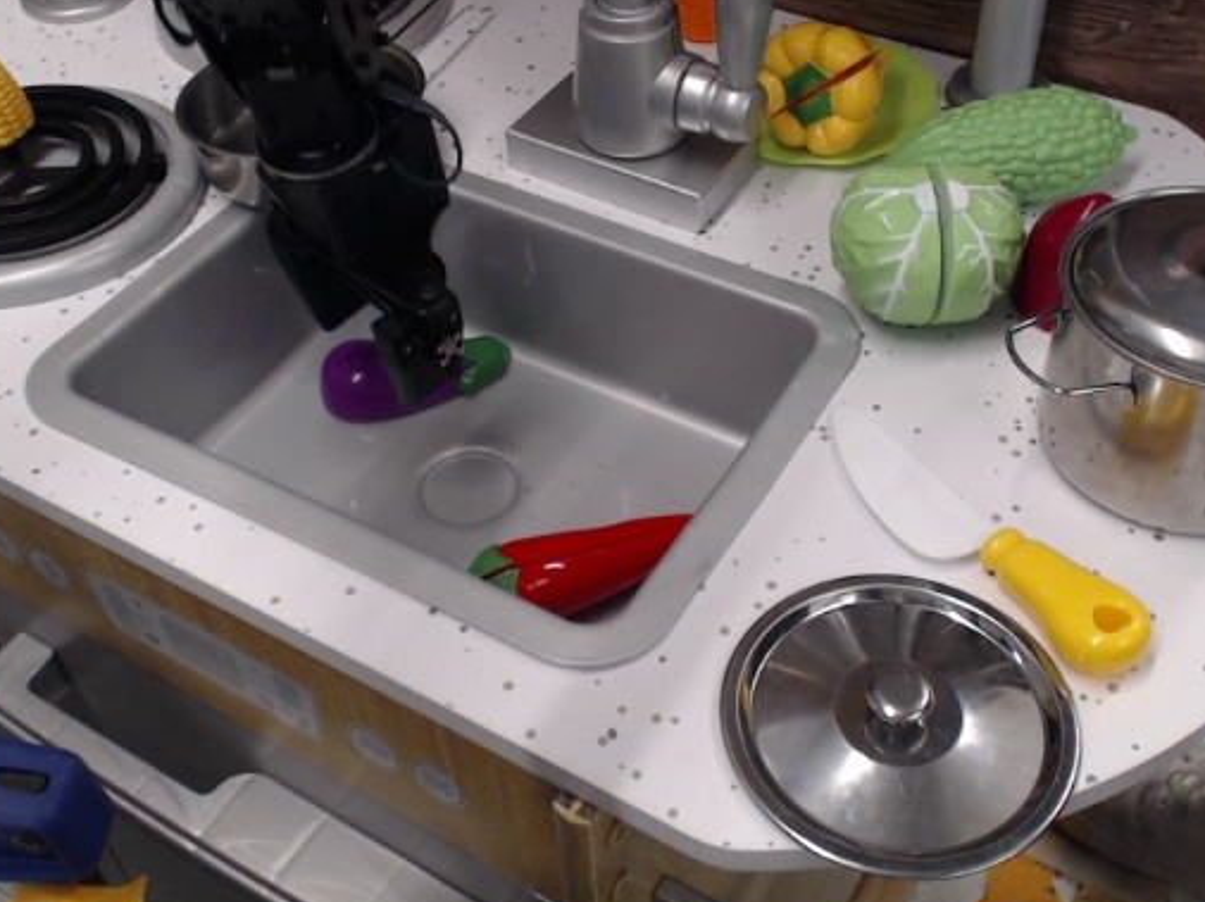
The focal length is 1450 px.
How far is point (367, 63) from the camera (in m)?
0.45
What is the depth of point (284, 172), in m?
0.46
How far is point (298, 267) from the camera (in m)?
0.53
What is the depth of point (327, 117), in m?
0.45
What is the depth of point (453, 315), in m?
0.50
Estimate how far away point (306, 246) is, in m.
0.53
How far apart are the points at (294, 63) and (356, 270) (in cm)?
8.0
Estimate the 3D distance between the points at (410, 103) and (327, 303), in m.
0.11
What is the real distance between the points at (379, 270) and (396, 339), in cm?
2.4
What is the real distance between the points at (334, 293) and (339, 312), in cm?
1.0
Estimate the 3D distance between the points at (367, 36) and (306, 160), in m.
0.04
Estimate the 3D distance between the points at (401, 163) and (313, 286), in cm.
8.4
